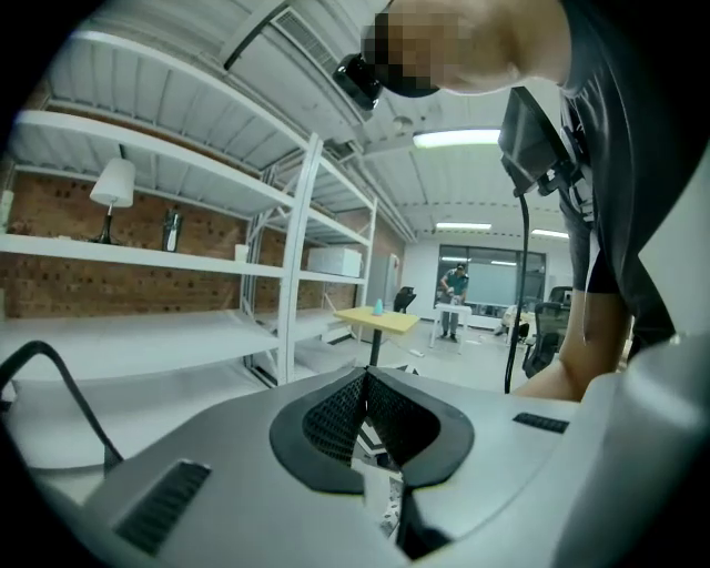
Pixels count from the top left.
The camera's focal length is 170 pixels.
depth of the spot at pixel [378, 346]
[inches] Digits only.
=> 58.4
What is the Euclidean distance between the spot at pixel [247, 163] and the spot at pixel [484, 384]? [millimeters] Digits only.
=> 3059
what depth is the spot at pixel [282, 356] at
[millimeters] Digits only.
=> 964
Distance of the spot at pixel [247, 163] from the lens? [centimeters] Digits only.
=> 107.7
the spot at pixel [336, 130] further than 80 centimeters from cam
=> yes
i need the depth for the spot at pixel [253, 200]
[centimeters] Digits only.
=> 88.7
